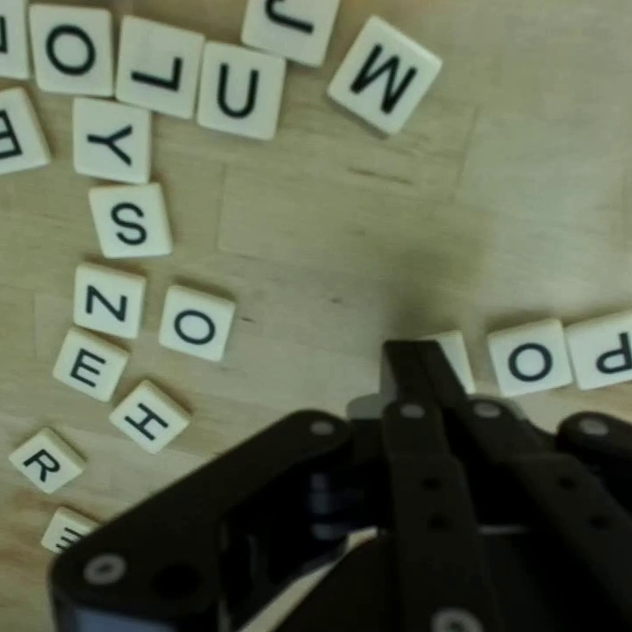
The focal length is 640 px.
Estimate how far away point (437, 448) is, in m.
0.111
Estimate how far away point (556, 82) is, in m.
0.140
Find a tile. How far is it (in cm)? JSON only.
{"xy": [386, 73], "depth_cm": 14.0}
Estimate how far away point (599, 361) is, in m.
0.165
